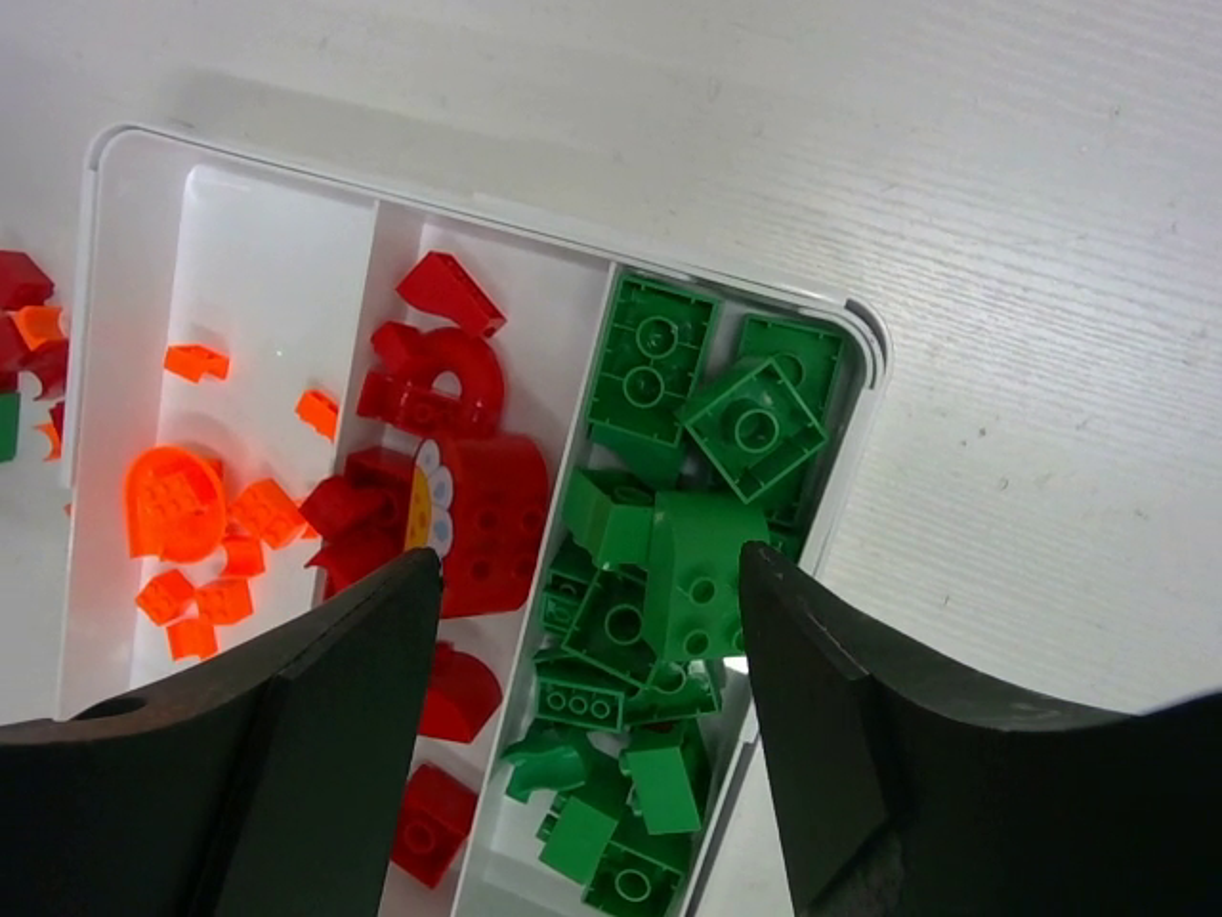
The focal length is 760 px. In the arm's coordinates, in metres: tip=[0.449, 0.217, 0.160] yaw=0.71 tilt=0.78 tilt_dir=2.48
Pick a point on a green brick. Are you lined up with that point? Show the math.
Green brick: at (608, 505)
Where the gripper would land if it went straight down: (652, 496)
Gap right in the picture ~ -0.013 m
Gap up in the picture ~ -0.002 m
Picture right, in the arm's axes = (cos(yaw), sin(yaw)) = (cos(0.71), sin(0.71)) = (0.758, 0.652)
Picture up, in the arm's axes = (-sin(yaw), cos(yaw)) = (-0.652, 0.758)
Move = gap right * picture right + gap up * picture up = -0.013 * (0.758, 0.652) + (-0.002) * (-0.652, 0.758) = (-0.009, -0.010) m
New position = tip + move = (0.449, 0.217) + (-0.009, -0.010) = (0.440, 0.207) m
Distance to move = sqrt((-0.009)**2 + (-0.010)**2) = 0.013 m
Lined up (within 0.02 m)? 0.013 < 0.02, so yes
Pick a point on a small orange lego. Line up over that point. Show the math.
Small orange lego: at (193, 362)
Where the gripper would land if it went straight down: (652, 496)
Gap right in the picture ~ -0.179 m
Gap up in the picture ~ 0.045 m
Picture right, in the arm's axes = (cos(yaw), sin(yaw)) = (cos(0.71), sin(0.71)) = (0.758, 0.652)
Picture up, in the arm's axes = (-sin(yaw), cos(yaw)) = (-0.652, 0.758)
Move = gap right * picture right + gap up * picture up = -0.179 * (0.758, 0.652) + 0.045 * (-0.652, 0.758) = (-0.165, -0.083) m
New position = tip + move = (0.449, 0.217) + (-0.165, -0.083) = (0.284, 0.134) m
Distance to move = sqrt((-0.165)**2 + (-0.083)**2) = 0.185 m
Lined up to begin with (within 0.02 m)? 0.185 >= 0.02, so no
